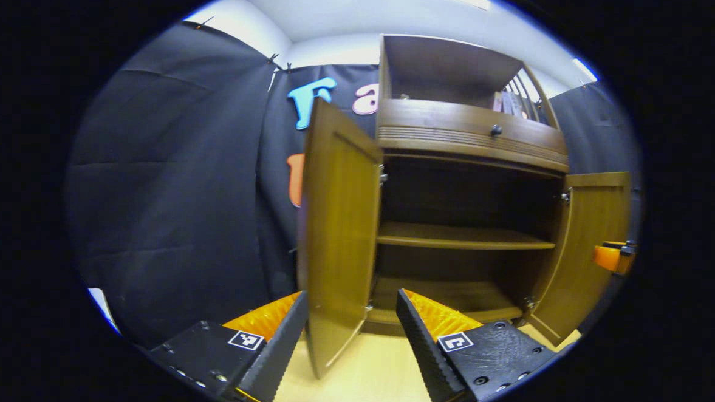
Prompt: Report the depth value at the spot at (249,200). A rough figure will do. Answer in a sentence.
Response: Relative to the camera, the spot at (249,200) sits at a depth of 74 cm.

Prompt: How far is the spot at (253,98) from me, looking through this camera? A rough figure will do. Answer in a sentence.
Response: From the viewpoint of this photo, the spot at (253,98) is 66 cm away.

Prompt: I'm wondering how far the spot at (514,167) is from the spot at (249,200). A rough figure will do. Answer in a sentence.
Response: The distance of the spot at (249,200) from the spot at (514,167) is about 92 cm.

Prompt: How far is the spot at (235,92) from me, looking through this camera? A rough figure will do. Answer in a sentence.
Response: The image puts the spot at (235,92) at a depth of 56 cm.

